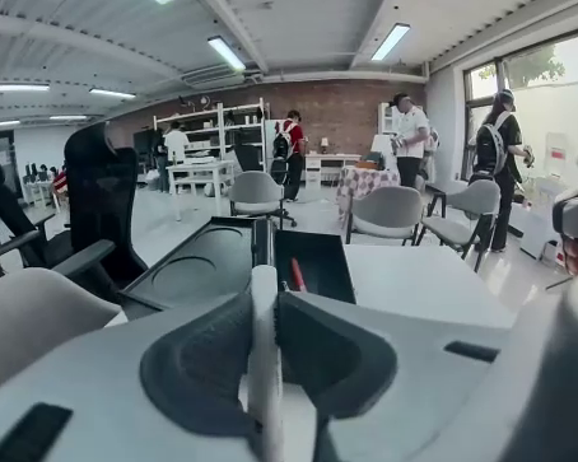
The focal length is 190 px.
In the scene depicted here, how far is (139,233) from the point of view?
6.541 feet

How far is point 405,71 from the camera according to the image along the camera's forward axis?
10.689ft

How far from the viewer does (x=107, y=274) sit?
0.443 metres

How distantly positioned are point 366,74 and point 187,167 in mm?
4182

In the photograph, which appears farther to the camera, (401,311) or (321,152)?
(321,152)

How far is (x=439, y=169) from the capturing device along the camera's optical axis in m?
3.664

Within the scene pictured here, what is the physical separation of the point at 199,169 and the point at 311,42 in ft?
9.885

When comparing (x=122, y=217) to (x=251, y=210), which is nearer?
(x=122, y=217)

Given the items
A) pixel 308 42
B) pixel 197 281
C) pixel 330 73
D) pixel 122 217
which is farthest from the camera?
pixel 330 73

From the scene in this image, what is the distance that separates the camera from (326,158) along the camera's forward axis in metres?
3.962

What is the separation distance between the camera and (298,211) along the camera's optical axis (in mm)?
2755

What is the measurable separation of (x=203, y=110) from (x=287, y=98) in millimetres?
2007

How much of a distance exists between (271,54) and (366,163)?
10.087 feet

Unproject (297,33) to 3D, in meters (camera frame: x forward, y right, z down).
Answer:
(2.138, 0.254, -3.128)

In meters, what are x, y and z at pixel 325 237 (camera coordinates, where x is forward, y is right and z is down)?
(0.352, 0.066, 0.012)

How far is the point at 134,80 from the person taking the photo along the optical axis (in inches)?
101.30

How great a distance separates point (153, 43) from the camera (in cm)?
167.2

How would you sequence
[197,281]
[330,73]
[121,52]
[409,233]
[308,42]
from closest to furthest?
[197,281], [409,233], [121,52], [308,42], [330,73]

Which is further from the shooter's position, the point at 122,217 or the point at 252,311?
the point at 122,217

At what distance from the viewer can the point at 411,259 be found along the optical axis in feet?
1.246

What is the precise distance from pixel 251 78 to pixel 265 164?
202.5cm

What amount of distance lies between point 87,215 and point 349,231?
61.19 inches

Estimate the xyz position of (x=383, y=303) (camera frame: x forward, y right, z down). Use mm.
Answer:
(286, 146, 114)
